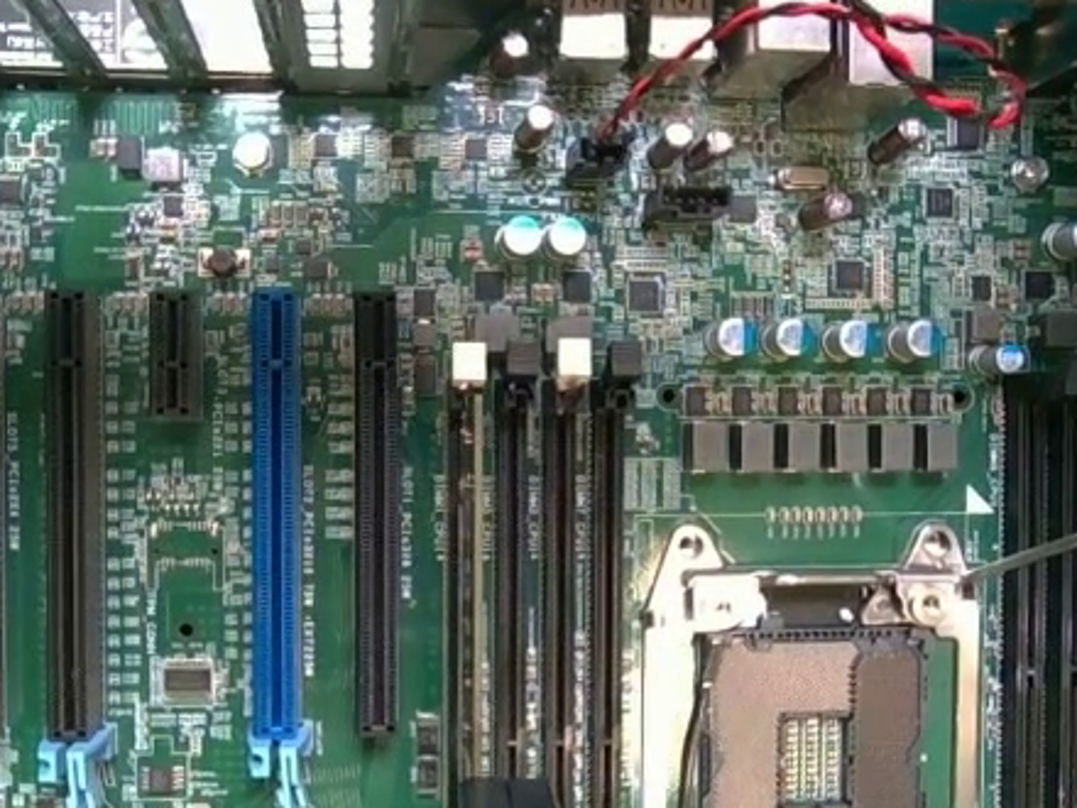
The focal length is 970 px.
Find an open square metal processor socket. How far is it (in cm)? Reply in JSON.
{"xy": [808, 738], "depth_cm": 21.3}
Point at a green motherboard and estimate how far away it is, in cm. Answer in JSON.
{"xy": [194, 510], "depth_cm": 20.4}
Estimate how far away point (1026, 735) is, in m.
0.216
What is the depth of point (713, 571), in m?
0.210
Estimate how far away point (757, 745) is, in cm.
21.2
